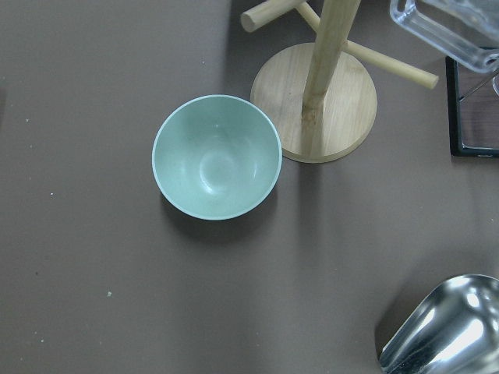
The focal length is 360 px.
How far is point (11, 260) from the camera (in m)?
0.415
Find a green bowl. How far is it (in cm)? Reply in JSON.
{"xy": [217, 153], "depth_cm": 41.9}
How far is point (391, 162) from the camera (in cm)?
41.9
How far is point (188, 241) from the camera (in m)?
0.411
